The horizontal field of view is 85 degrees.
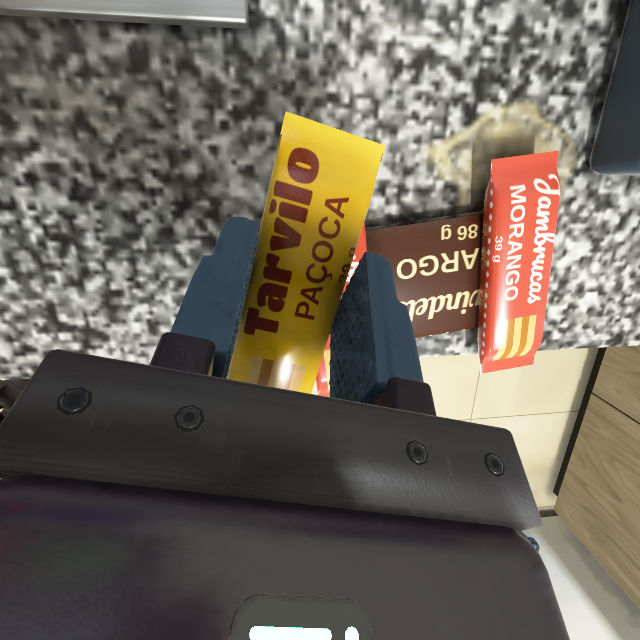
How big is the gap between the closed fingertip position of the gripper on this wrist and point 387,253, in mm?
82

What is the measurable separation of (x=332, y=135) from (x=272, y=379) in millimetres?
93

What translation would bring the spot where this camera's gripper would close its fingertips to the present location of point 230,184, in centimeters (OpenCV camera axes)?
(-3.9, -5.5, 5.3)

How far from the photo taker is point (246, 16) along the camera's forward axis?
0.15 metres

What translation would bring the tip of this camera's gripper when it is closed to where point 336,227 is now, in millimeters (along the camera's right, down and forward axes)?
(13, -16, -7)

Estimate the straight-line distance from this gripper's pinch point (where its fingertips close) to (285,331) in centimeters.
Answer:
2.2

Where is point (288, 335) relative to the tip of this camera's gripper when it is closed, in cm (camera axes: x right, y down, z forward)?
(-0.5, 2.2, 0.5)

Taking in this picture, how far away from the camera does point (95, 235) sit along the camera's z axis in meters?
0.18

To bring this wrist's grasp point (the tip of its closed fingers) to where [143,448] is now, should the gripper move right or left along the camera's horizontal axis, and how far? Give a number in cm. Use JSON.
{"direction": "left", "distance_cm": 2.0}

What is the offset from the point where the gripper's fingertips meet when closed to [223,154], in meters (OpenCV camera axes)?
(-0.041, -0.068, 0.048)

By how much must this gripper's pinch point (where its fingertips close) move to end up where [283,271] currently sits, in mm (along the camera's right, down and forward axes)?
(-6, -1, -4)

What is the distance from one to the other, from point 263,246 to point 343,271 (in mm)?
30

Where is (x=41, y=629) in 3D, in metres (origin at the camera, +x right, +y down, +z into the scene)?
(-0.031, 0.035, 0.039)

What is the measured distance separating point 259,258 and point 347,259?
3.2 cm

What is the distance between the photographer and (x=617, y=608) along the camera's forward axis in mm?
1259

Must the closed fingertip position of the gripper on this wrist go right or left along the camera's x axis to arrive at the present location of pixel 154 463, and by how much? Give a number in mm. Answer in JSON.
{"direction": "left", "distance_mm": 18}

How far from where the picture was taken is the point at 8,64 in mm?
155

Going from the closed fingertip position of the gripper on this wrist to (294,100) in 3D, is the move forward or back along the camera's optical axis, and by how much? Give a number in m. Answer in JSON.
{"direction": "forward", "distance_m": 0.043}

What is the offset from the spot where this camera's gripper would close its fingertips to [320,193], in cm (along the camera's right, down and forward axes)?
(0.8, -2.7, -1.2)

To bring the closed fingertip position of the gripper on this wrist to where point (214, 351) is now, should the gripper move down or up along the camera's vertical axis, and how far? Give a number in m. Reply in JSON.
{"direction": "down", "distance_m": 0.023}
